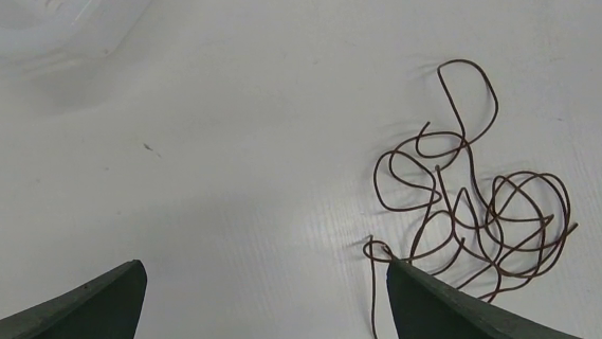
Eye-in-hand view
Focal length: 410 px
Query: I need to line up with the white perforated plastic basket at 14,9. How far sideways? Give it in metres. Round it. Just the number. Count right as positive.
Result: -0.18
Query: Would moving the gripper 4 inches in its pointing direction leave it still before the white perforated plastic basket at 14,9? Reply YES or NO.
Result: YES.
